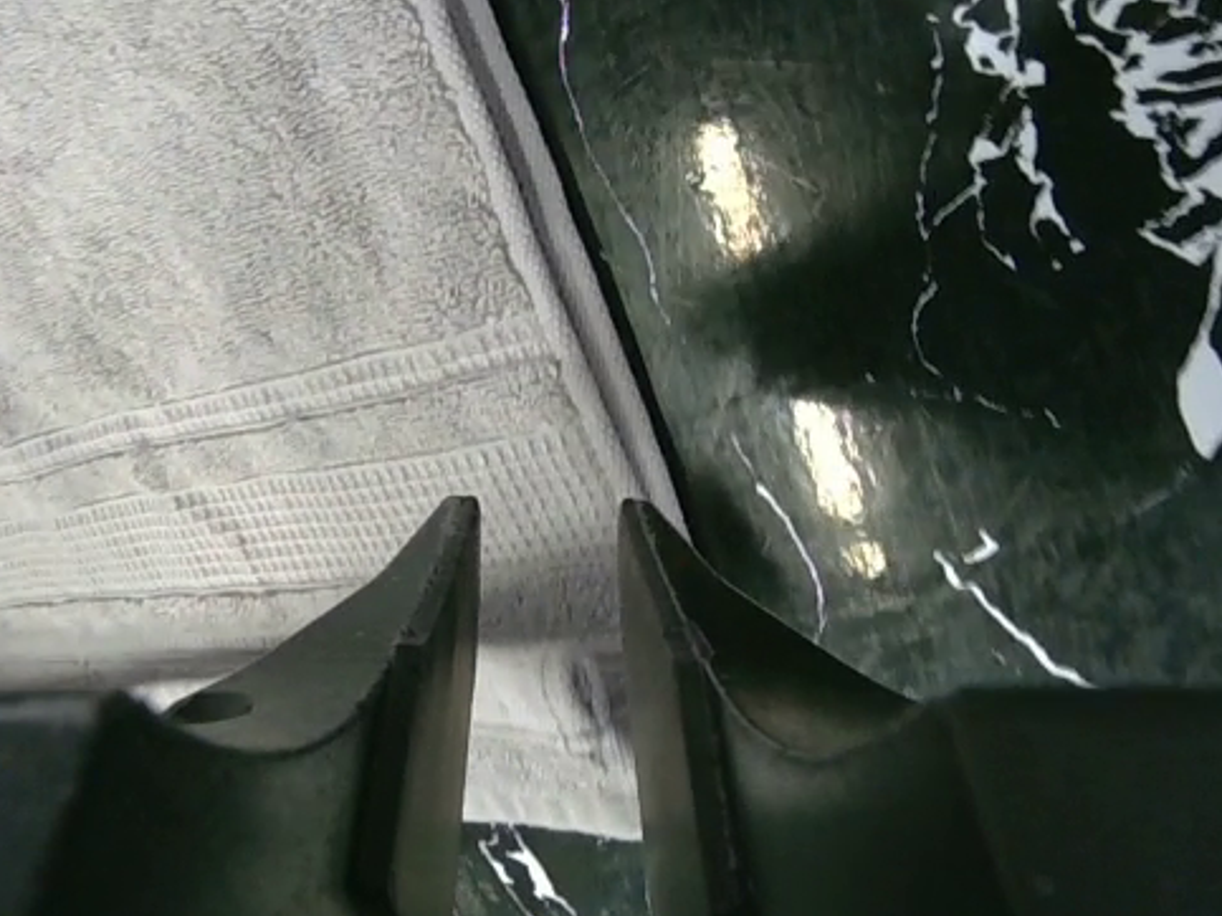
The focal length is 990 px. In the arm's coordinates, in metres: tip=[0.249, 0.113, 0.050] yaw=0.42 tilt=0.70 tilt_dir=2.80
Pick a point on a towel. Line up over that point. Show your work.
Towel: at (163, 264)
Where the gripper would land: (662, 426)
Offset right in the picture ≈ -0.129 m
Offset up in the picture ≈ 0.013 m
Picture right, in the arm's axes = (cos(yaw), sin(yaw)) = (cos(0.42), sin(0.42)) = (0.913, 0.408)
Picture up, in the arm's axes = (-sin(yaw), cos(yaw)) = (-0.408, 0.913)
Move = offset right · picture right + offset up · picture up = -0.129 · (0.913, 0.408) + 0.013 · (-0.408, 0.913) = (-0.123, -0.041) m
Target = tip + move = (0.249, 0.113) + (-0.123, -0.041) = (0.126, 0.072) m
Distance to move = √((-0.123)² + (-0.041)²) = 0.130 m
Lined up before moving (within 0.02 m)? 0.130 ≥ 0.02, so no
